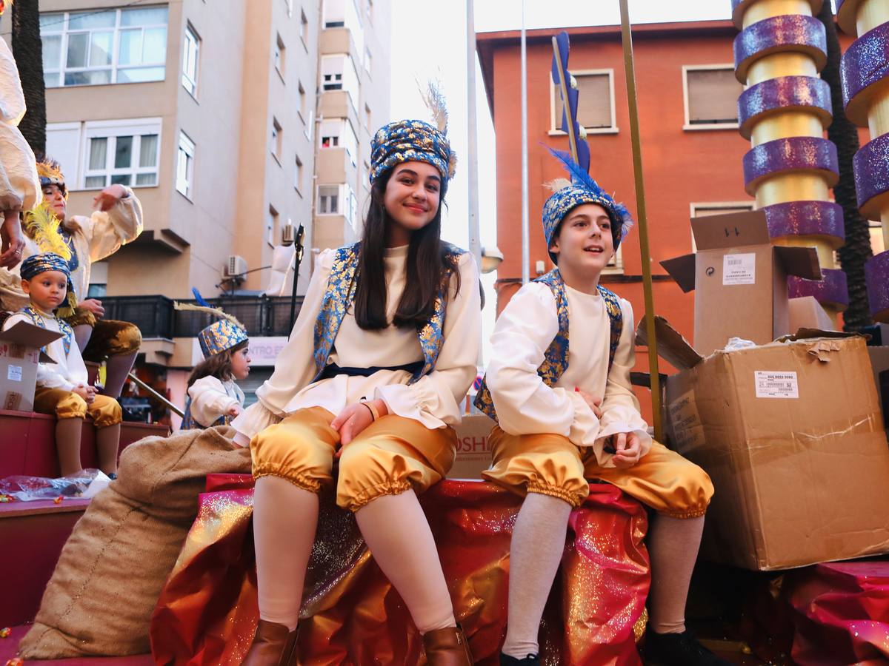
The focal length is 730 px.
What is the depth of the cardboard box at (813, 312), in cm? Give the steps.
Edges: (789, 328), (837, 329)
Actual size: about 22.8 cm
Size in pixels = sqrt((837 - 789)^2 + (329 - 328)^2) = 48 px
Distance from the camera = focal length * actual size / size in pixels = 730 * 22.8 / 48 = 346.8 cm
